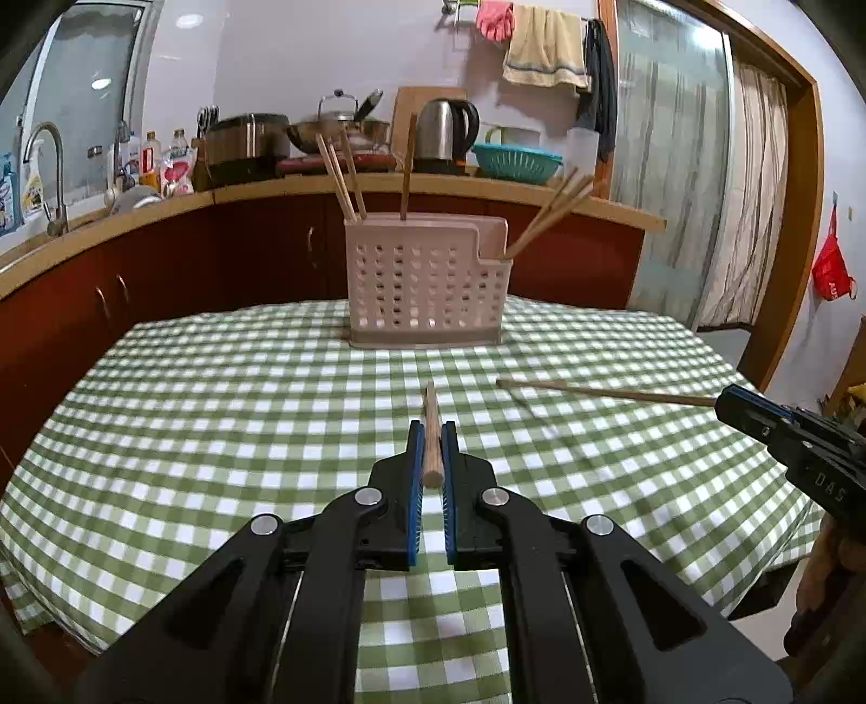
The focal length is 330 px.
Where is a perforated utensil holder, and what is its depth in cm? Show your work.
Pixel: (428, 282)
Endpoints: (348, 280), (508, 280)
Size in pixels = 508 − 348 = 160 px
True size ≈ 17.8 cm
Distance from the camera = focal length × true size / size in pixels = 330 × 17.8 / 160 = 36.7 cm
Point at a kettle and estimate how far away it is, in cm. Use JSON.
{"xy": [449, 125], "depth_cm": 73.8}
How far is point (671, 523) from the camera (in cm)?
18.2
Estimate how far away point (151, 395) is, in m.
0.27
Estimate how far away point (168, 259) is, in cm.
59.3
